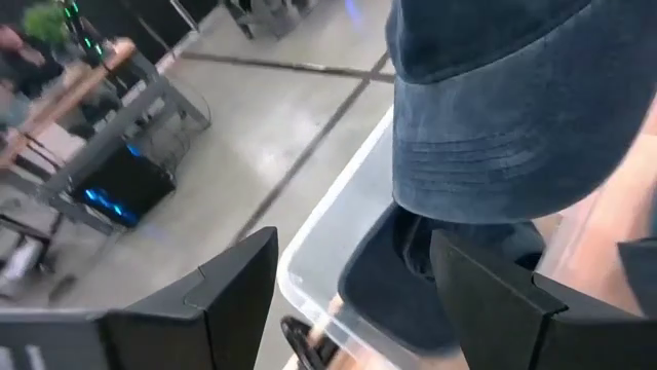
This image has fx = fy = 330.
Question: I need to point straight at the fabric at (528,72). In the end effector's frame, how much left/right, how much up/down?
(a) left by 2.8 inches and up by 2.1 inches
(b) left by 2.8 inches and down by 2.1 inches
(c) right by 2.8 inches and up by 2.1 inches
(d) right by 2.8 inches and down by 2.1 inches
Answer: c

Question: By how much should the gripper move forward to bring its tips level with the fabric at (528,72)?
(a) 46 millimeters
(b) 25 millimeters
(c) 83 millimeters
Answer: a

